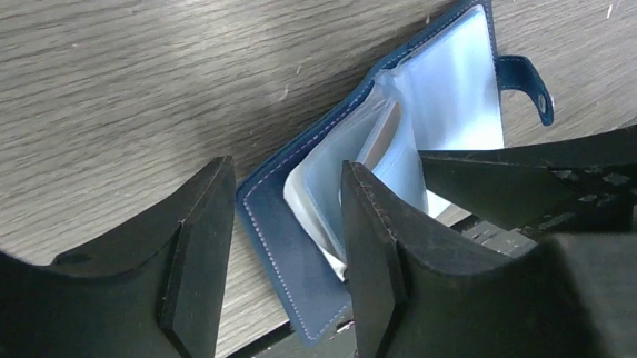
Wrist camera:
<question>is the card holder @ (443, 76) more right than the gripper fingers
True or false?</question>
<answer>true</answer>
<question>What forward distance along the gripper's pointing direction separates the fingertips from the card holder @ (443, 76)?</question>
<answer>~0.070 m</answer>
